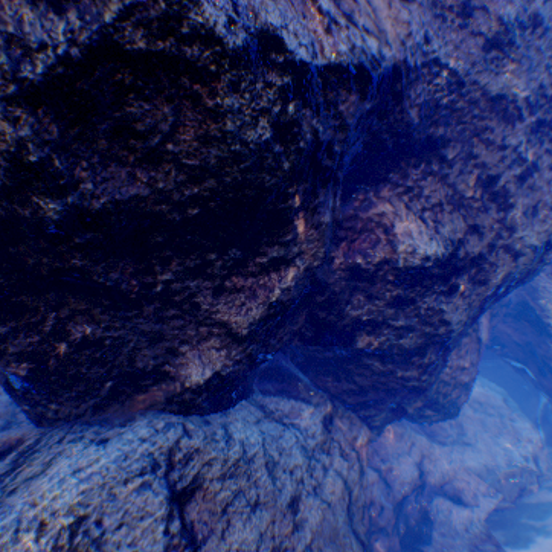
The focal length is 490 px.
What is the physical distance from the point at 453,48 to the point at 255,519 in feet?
12.6

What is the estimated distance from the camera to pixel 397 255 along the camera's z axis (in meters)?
4.01

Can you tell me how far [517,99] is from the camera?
4.36m

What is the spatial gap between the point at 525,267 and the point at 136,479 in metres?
4.41

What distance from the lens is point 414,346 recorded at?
15.6 feet

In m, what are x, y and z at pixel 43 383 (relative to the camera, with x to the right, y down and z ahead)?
(-1.46, 0.67, 2.97)

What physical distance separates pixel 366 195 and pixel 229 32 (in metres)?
2.23

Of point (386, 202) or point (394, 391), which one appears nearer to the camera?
point (386, 202)

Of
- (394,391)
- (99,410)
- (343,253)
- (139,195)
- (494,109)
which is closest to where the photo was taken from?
(139,195)

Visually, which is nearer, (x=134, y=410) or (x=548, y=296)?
(x=134, y=410)

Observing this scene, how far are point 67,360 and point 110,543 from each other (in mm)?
1047

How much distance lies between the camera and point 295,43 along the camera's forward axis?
2.38 m

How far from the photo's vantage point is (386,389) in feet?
17.4

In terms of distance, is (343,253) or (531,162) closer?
(343,253)

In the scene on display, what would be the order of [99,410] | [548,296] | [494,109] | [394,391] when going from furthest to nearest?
1. [548,296]
2. [394,391]
3. [494,109]
4. [99,410]

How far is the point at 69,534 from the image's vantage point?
2.45 metres

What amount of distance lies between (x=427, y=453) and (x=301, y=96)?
23.1 feet

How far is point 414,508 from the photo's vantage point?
7.42 metres

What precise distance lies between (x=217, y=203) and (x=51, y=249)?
0.87 m

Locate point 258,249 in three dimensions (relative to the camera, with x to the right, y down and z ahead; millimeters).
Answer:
(-119, -169, 3101)

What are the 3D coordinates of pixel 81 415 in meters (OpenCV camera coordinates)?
(-1.34, 0.96, 3.27)

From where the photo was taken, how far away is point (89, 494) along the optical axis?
2552 millimetres

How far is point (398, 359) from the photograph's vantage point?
474 centimetres
